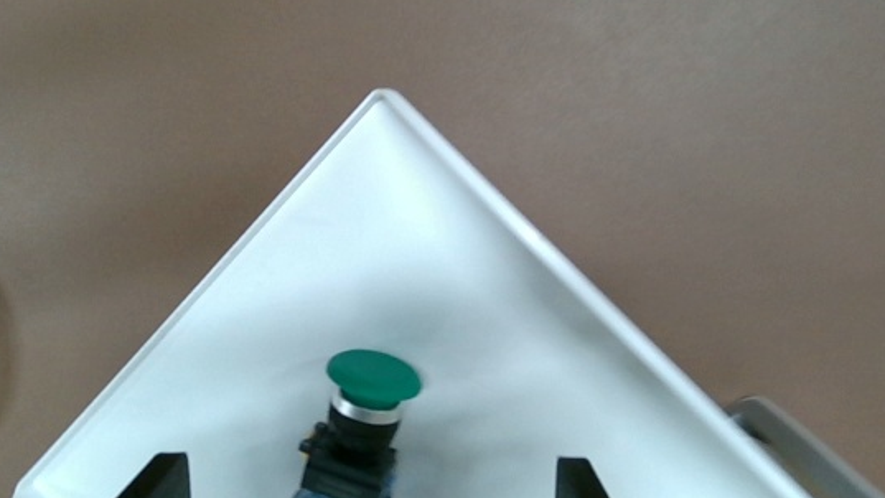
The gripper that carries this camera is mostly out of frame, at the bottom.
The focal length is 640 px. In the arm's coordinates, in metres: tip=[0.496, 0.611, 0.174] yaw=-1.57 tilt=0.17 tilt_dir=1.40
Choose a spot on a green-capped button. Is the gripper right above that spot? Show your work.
Green-capped button: at (374, 380)
Spot straight below the gripper: (436, 360)
Offset right in the image ≈ -0.021 m
Offset up in the image ≈ -0.002 m
Image right, in the arm's axes = (cos(yaw), sin(yaw)) = (cos(-1.57), sin(-1.57)) = (0.001, -1.000)
Image up, in the arm's axes = (-sin(yaw), cos(yaw)) = (1.000, 0.001)
Move = offset right × image right + offset up × image up = -0.021 × (0.001, -1.000) + (-0.002) × (1.000, 0.001) = (-0.002, 0.021) m
Target = tip + move = (0.496, 0.611) + (-0.002, 0.021) = (0.494, 0.632) m
Distance to move = √((-0.002)² + 0.021²) = 0.021 m
Lined up (within 0.02 m)? 0.021 ≥ 0.02, so no
